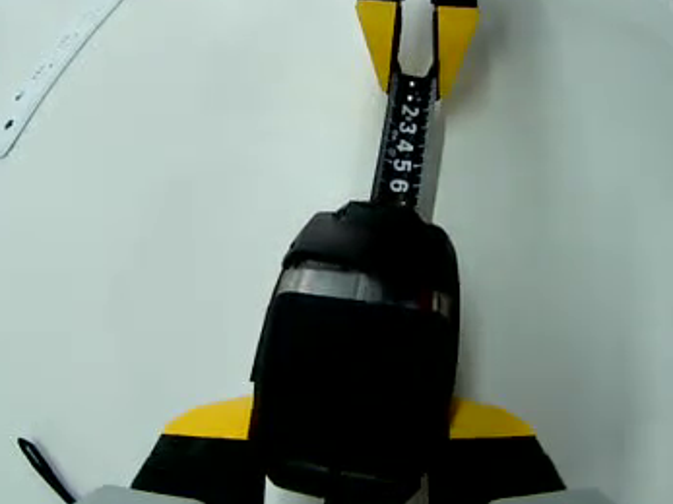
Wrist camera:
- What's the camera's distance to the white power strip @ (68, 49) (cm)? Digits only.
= 28
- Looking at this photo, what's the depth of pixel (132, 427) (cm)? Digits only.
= 15
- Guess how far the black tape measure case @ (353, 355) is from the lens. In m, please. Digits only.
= 0.08
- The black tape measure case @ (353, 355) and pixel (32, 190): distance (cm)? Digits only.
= 25
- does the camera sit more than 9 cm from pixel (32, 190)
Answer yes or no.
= Yes.
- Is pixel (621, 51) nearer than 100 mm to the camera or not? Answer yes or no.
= No.
